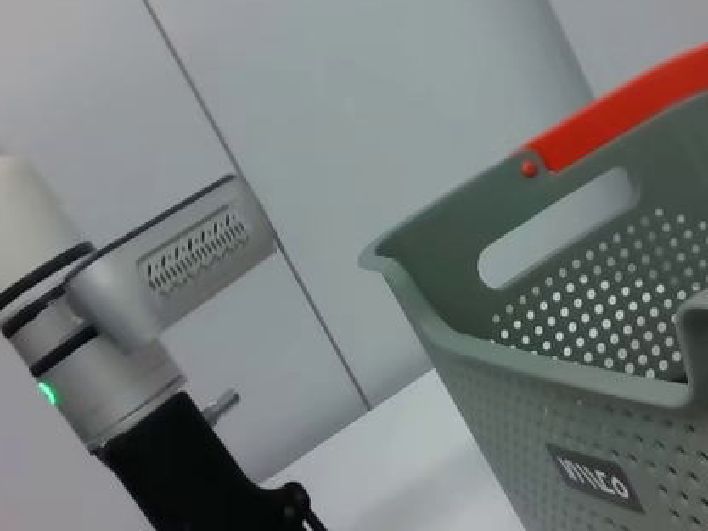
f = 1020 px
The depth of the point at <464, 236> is 0.588 metres.
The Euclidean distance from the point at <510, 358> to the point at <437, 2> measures 0.578 metres.
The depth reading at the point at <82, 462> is 0.854 metres.
